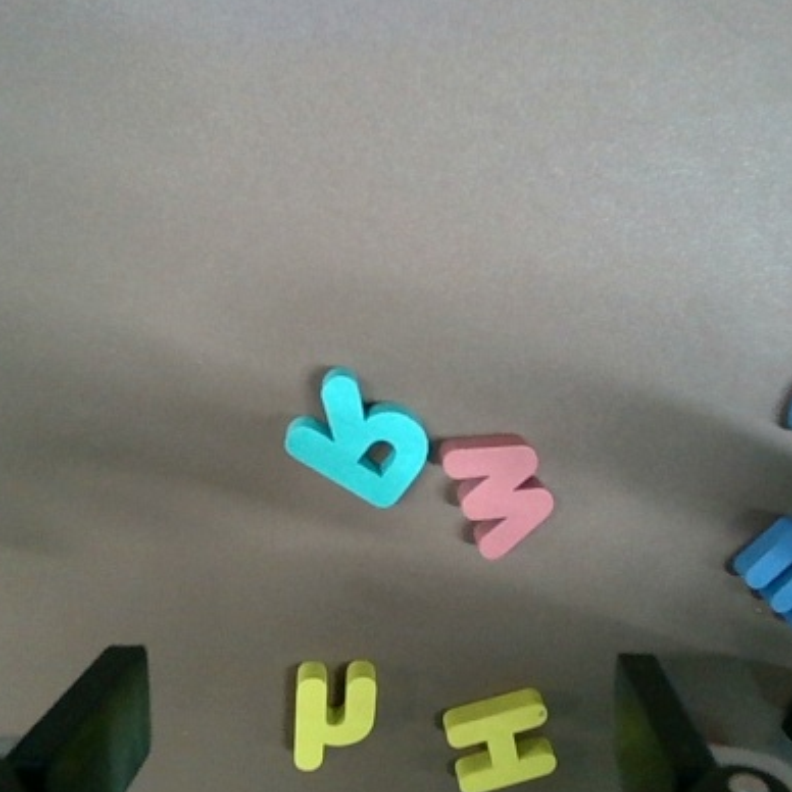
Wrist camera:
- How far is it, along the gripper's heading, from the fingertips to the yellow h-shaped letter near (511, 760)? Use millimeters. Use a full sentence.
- The yellow h-shaped letter near (511, 760) lies ahead of the gripper tips, along the gripper axis, by 78 mm.
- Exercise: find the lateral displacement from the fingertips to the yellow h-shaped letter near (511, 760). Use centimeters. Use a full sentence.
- The horizontal offset in the image from the tool tip to the yellow h-shaped letter near (511, 760) is 3.5 cm right.
